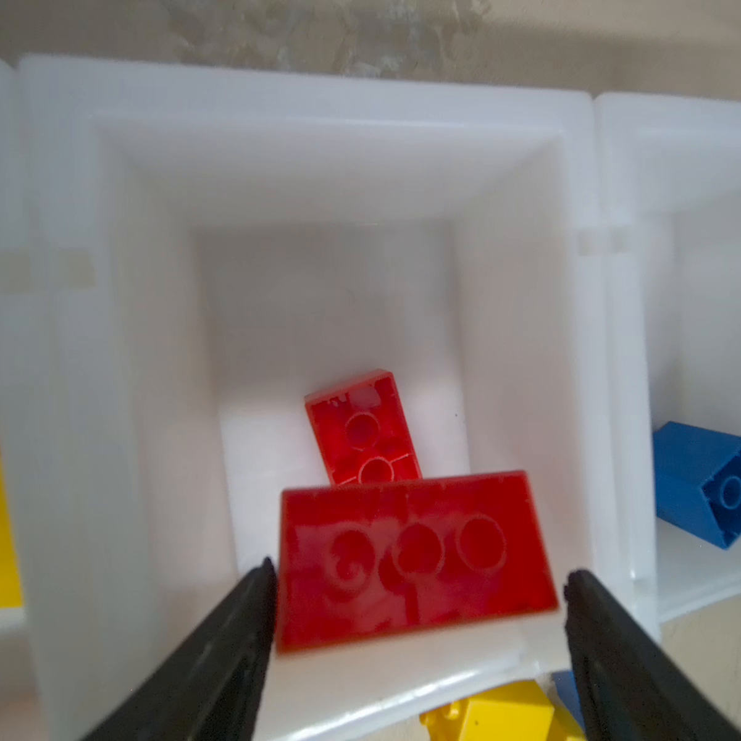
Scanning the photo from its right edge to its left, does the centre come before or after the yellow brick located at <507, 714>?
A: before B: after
B
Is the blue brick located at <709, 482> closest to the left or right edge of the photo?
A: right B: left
A
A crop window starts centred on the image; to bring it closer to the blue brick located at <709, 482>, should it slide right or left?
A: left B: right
B
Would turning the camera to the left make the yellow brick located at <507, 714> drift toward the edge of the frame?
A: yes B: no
A
